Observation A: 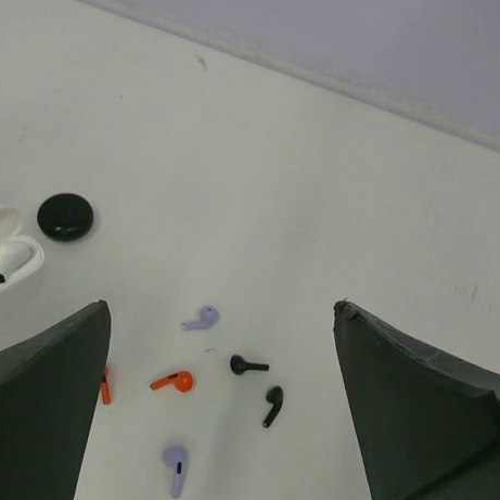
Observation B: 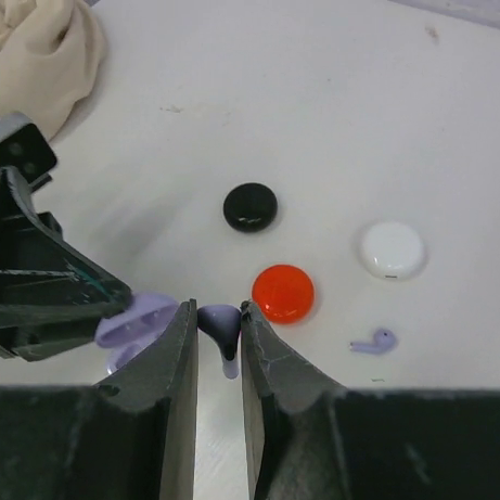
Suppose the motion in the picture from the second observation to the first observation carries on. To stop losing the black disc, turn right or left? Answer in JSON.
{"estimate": "left"}

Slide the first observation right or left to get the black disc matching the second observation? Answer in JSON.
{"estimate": "right"}

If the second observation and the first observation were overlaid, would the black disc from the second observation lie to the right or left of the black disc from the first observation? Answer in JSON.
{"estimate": "right"}

